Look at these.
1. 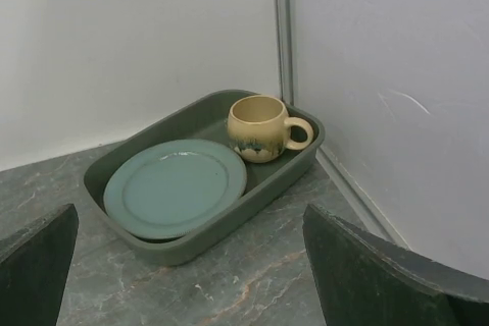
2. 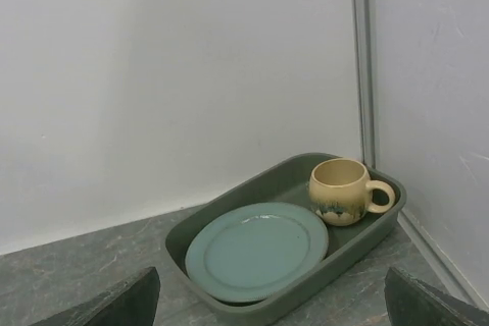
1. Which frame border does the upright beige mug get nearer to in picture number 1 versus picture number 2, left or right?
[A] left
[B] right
A
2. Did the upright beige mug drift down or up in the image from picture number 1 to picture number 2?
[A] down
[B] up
A
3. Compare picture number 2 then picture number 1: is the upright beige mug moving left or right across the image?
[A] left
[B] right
A
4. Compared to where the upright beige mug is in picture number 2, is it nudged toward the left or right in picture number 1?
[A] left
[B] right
A
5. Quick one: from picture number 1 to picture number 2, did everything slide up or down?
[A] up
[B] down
B
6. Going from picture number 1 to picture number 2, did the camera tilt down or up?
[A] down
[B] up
B
